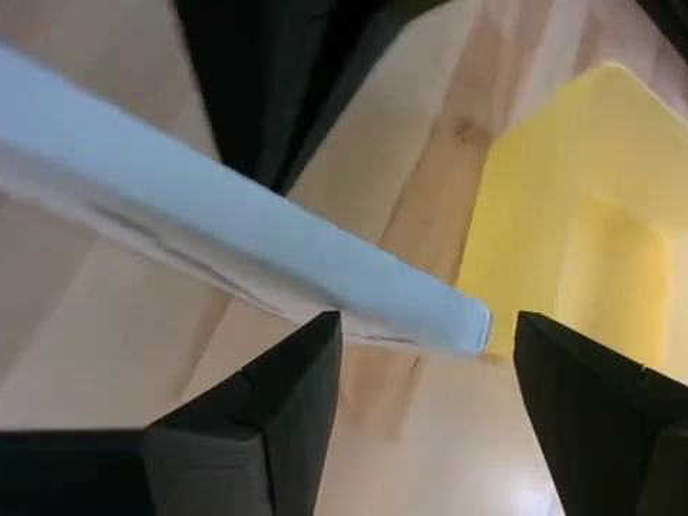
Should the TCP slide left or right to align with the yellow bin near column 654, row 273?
Right
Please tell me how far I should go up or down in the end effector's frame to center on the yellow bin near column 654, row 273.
5.5 centimetres down
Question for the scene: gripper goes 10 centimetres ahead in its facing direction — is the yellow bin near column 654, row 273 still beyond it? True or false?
True
